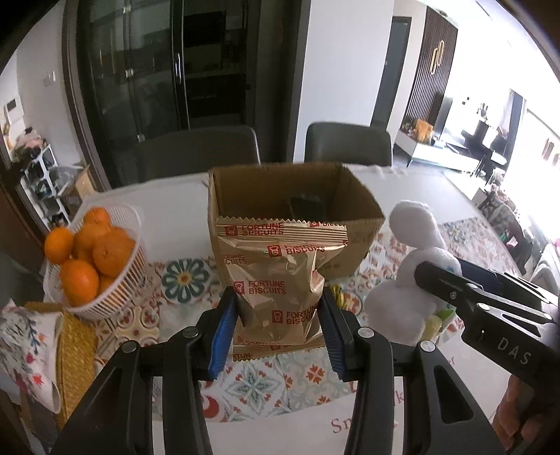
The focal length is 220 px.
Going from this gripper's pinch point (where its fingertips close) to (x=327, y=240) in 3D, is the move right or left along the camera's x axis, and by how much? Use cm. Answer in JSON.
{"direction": "right", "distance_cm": 2.5}

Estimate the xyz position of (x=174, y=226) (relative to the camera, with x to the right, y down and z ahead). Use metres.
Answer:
(-0.228, -0.024, 0.437)

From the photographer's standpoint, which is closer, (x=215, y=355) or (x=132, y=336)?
(x=215, y=355)

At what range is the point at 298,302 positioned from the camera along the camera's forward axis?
0.328ft

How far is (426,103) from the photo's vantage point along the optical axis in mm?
1923

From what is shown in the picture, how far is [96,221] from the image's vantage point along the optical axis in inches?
11.13

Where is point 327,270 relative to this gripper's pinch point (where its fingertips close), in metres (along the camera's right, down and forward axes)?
(0.079, 0.016, 0.202)

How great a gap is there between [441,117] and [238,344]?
139.96 inches

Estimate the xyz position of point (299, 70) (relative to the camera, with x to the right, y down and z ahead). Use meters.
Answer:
(0.131, -1.021, 1.013)

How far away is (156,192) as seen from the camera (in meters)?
0.514

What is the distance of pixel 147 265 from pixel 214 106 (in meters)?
3.044

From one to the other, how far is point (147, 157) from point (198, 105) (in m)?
2.729

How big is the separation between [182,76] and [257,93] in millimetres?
552

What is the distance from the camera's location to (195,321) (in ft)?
1.014

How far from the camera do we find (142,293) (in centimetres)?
32.8

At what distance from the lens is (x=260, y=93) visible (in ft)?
4.226

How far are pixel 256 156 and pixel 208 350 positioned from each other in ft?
1.943

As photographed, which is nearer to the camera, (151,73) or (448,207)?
(448,207)

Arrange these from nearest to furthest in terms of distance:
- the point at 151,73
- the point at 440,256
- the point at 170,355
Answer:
1. the point at 170,355
2. the point at 440,256
3. the point at 151,73

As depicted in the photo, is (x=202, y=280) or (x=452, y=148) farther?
(x=452, y=148)

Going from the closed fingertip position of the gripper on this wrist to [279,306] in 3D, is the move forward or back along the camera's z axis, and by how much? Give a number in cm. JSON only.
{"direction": "back", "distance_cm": 3.0}

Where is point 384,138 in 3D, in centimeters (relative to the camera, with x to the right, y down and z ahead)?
(41.4, -38.3, 69.3)

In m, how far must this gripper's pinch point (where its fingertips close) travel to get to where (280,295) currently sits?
0.032

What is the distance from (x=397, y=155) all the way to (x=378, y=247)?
265.6 cm

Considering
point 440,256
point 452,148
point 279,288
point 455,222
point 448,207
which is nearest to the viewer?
point 279,288

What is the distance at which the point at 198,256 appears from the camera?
1.284ft

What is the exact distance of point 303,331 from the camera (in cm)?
10.6
